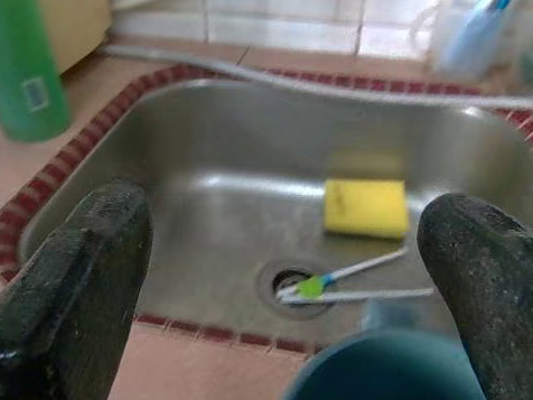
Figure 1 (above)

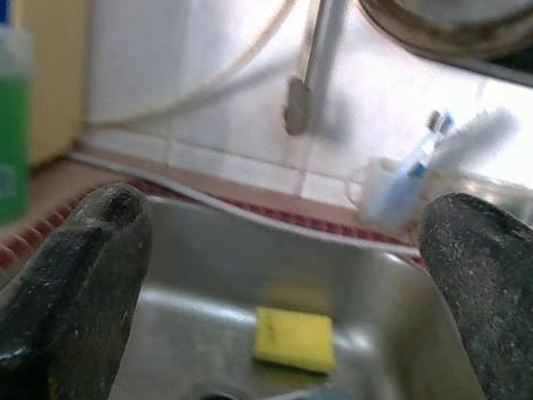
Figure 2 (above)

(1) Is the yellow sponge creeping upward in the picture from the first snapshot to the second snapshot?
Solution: no
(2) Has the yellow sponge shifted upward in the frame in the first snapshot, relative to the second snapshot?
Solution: yes
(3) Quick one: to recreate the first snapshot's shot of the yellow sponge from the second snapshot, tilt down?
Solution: yes
